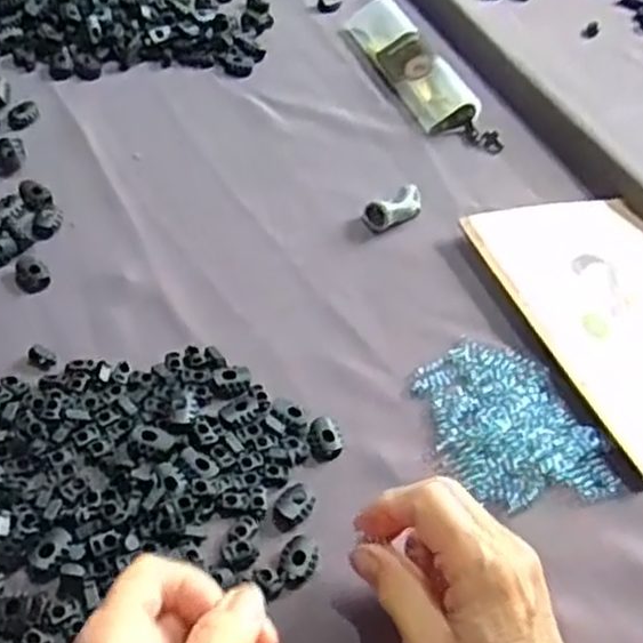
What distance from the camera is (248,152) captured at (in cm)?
59.5

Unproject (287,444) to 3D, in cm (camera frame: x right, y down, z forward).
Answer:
(-1.8, 6.5, 42.4)

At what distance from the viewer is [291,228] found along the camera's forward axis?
0.550 metres

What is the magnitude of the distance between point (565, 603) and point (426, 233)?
0.267 m

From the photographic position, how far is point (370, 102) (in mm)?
657

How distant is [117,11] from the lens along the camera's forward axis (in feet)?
2.169

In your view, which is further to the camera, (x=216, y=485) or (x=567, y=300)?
(x=567, y=300)

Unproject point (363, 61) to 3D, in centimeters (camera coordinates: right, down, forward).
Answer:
(3.5, -21.8, 69.7)

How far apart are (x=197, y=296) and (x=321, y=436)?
4.87 inches

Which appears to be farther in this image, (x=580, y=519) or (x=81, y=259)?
(x=81, y=259)

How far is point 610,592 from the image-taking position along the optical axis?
400mm

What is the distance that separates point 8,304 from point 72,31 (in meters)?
0.280

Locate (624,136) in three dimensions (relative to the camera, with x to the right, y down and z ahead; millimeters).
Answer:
(240, -146, 670)

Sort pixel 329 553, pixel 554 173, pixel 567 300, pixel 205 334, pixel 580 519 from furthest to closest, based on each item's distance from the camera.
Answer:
pixel 554 173 > pixel 567 300 > pixel 205 334 > pixel 580 519 > pixel 329 553

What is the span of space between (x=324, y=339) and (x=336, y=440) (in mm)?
77

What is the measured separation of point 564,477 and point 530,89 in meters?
0.375

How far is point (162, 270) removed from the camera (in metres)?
0.502

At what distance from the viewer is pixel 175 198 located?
0.550 meters

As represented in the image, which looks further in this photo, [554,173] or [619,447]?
[554,173]

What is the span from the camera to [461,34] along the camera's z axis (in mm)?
752

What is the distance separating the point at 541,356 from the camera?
0.498 meters

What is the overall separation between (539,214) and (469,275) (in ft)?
0.271

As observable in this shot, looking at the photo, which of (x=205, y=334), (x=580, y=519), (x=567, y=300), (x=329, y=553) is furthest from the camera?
(x=567, y=300)
